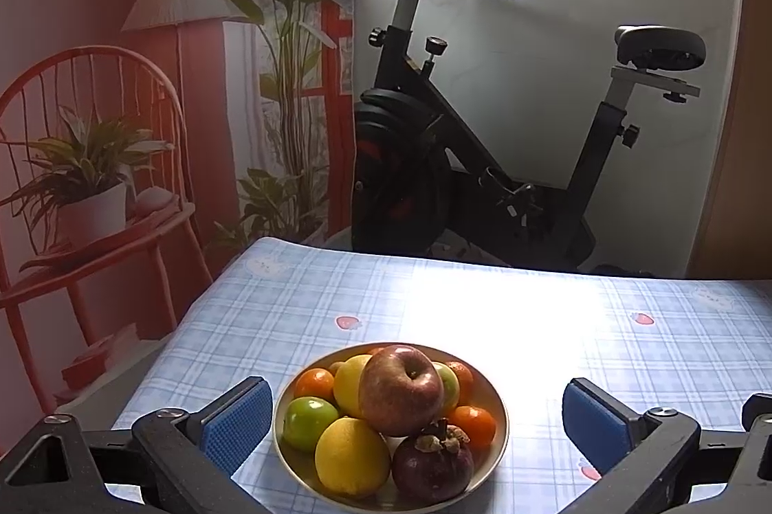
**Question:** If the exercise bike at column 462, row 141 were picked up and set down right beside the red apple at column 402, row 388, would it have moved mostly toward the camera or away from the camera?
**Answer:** toward the camera

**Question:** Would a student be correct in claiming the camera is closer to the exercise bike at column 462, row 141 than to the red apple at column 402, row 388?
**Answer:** no

